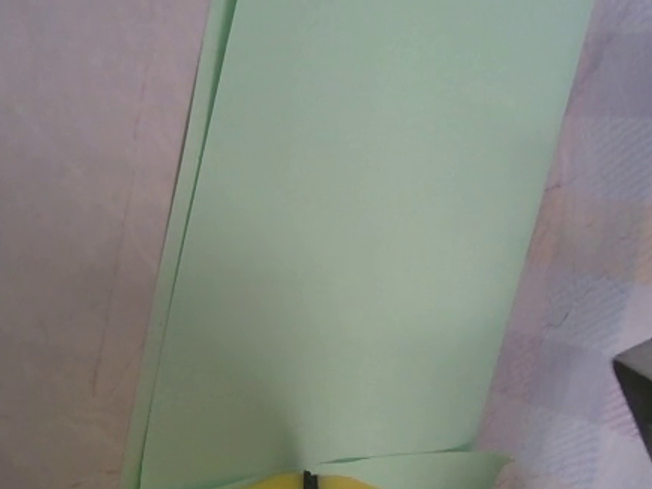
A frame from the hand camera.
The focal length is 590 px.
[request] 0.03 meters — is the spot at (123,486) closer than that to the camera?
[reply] nope
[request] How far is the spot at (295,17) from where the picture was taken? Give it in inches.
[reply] Around 3.0 inches.
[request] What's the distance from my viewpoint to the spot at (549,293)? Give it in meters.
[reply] 0.183 meters.
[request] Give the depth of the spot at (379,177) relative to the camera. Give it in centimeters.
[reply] Depth: 9.7 centimeters.
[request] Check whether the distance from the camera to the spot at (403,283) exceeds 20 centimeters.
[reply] nope
